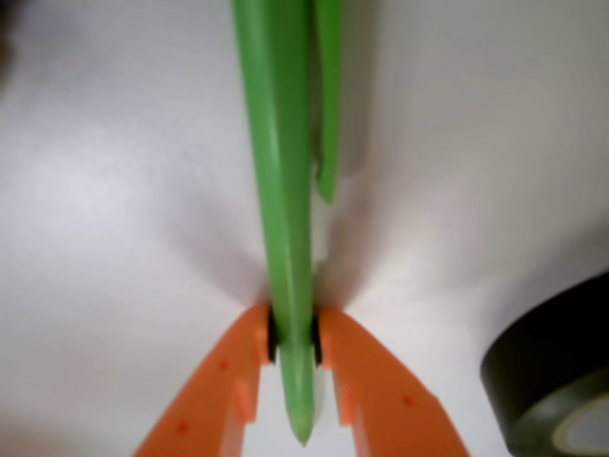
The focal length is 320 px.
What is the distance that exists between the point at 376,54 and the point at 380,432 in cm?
7.9

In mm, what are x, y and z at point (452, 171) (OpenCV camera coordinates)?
(38, -17, 90)

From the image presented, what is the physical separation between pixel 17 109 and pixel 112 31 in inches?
1.45

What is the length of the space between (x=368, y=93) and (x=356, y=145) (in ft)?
0.043

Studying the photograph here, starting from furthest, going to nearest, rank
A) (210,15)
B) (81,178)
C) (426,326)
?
(426,326), (81,178), (210,15)

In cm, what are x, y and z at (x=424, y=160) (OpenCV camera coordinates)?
(3.0, -2.0, 8.8)

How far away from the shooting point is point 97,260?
11.0cm

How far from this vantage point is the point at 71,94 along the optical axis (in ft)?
0.259

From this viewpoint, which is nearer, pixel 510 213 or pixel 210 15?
pixel 210 15

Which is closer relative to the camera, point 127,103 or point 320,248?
point 127,103

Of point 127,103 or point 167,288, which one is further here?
point 167,288

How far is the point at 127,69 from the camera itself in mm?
75

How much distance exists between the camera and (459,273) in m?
0.111

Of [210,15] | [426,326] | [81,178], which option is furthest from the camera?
[426,326]

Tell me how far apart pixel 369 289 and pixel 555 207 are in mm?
62

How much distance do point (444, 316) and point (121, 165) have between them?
0.119 m

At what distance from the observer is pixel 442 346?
134 millimetres

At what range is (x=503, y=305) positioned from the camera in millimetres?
118

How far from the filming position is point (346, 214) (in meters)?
0.101

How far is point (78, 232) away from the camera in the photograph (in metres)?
0.104

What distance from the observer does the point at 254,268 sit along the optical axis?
106 mm

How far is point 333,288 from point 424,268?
0.109 feet

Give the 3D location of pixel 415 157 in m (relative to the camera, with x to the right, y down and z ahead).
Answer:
(0.027, -0.021, 0.088)
